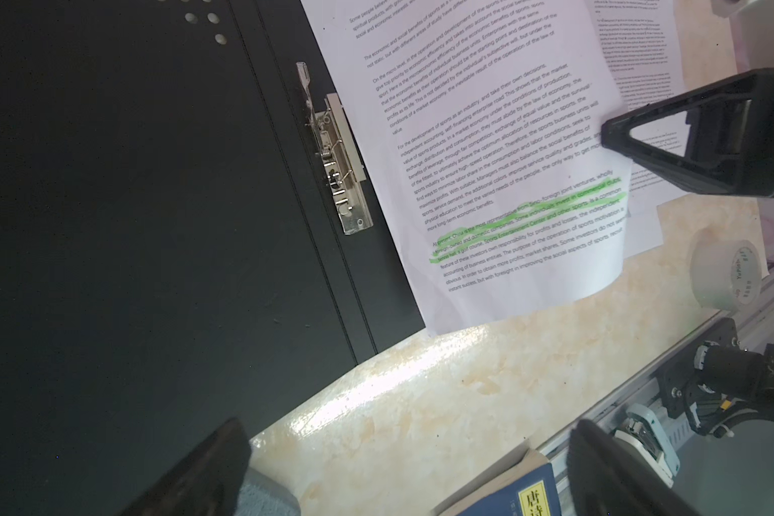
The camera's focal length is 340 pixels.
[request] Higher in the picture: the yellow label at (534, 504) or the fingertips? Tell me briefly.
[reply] The fingertips are higher in the picture.
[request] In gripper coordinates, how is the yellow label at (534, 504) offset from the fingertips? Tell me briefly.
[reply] Go 13.5cm to the right, 29.3cm down and 13.7cm forward.
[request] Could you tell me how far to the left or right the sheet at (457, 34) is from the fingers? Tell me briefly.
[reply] Roughly 4.3cm to the right for the sheet at (457, 34).
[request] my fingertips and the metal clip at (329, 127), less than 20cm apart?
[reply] Nope.
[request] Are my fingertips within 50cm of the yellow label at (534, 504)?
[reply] Yep.
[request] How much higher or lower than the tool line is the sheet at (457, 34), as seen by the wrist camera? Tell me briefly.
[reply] Move 10.7cm up.
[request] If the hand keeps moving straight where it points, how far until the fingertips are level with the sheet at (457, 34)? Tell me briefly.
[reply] About 24.0cm, forward only.
